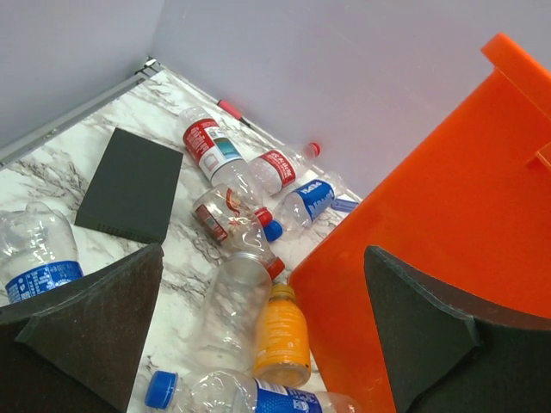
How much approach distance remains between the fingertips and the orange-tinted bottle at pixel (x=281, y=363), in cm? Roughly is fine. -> Still 2 cm.
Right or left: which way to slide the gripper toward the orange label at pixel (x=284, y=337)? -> Should be right.
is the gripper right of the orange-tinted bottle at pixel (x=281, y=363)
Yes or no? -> no
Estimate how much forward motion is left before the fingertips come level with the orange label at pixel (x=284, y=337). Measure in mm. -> Looks like 51 mm.
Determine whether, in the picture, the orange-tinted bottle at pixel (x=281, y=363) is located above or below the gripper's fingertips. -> The orange-tinted bottle at pixel (x=281, y=363) appears below the gripper's fingertips in the picture.
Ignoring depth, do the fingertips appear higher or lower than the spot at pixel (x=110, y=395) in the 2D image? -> The fingertips are higher in the 2D image.
